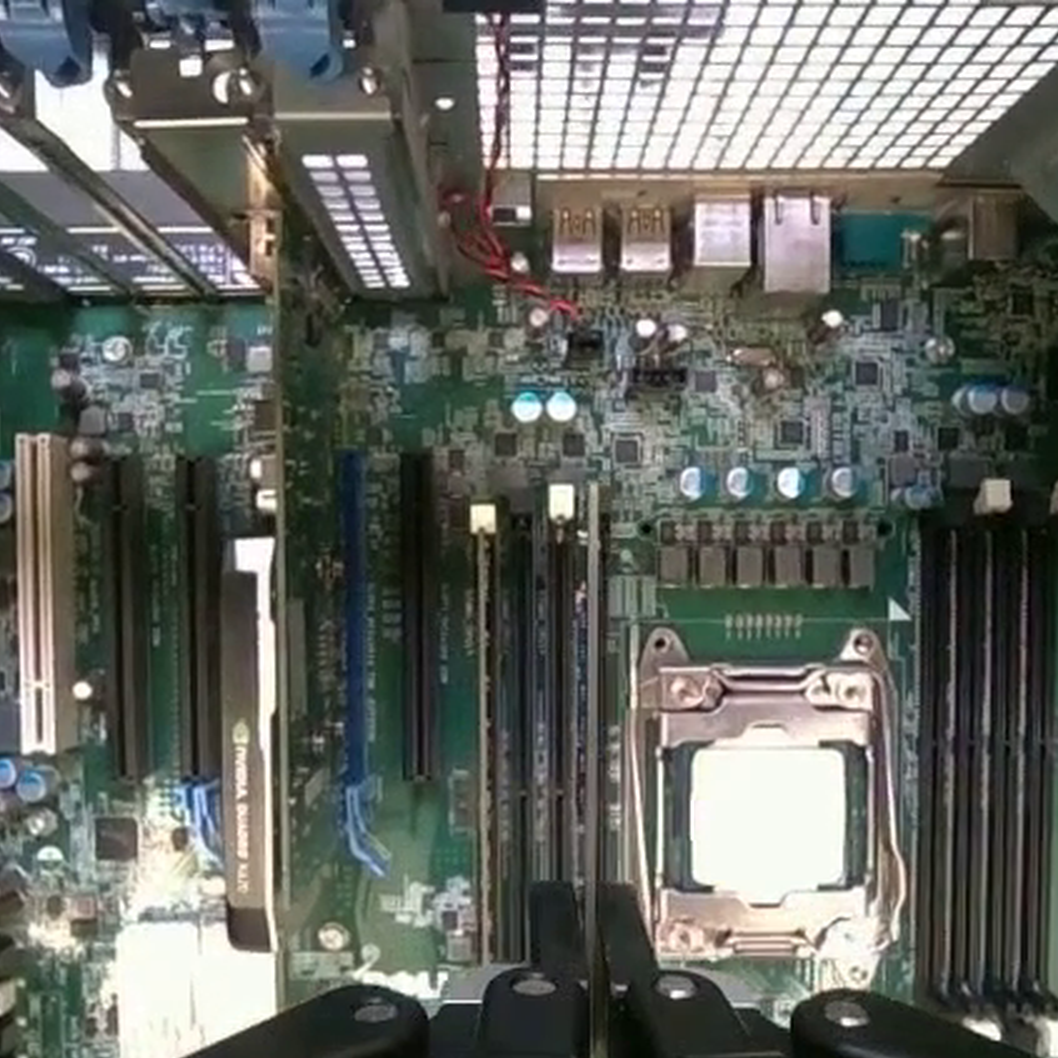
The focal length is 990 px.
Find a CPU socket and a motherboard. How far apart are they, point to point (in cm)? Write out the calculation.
CPU socket: at (764, 814), depth ≈ 27.1 cm
Motherboard: at (363, 619), depth ≈ 27.5 cm
Gap across the image ≈ 12.3 cm
Depth gap = 27.5 - 27.1 = 0.4 cm
Distance = √(gap across the image² + depth gap²) = √(12.3² + 0.4²) = 12.3 cm
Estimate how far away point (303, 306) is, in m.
0.221
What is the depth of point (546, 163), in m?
0.229
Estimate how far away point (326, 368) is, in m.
0.242
